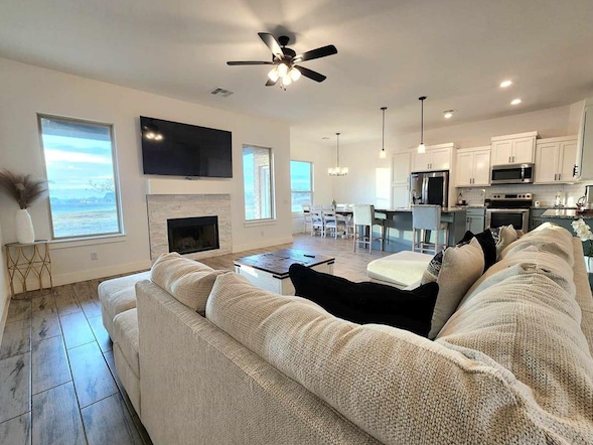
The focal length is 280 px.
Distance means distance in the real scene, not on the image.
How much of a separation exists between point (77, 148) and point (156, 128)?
110cm

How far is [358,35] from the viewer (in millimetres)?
2907

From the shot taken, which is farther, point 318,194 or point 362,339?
point 318,194

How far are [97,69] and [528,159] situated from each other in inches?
291

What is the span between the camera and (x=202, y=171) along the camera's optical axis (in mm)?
5066

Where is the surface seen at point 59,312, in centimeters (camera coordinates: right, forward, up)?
(-244, 286, -93)

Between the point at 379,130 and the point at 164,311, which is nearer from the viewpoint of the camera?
the point at 164,311

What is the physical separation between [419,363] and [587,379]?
25cm

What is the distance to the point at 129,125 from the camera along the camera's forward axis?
4.23 metres

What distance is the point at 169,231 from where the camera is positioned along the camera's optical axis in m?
4.75

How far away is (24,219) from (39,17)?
2.10 m

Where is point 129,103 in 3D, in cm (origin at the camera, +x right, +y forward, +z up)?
(-251, 422, 179)

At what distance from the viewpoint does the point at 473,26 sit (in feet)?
9.01

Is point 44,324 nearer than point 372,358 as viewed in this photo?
No

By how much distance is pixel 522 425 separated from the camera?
1.09ft

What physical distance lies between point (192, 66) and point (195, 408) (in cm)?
382

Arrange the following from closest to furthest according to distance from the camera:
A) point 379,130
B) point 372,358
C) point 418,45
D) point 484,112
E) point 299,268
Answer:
point 372,358
point 299,268
point 418,45
point 484,112
point 379,130

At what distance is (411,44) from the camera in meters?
3.06

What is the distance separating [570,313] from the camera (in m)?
0.68

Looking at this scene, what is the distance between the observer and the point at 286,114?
220 inches

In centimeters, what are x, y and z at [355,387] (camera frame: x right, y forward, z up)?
(10, 47, -29)

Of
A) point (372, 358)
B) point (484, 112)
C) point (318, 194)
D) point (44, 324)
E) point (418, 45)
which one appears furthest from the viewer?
point (318, 194)

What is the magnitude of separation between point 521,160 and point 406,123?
2393mm
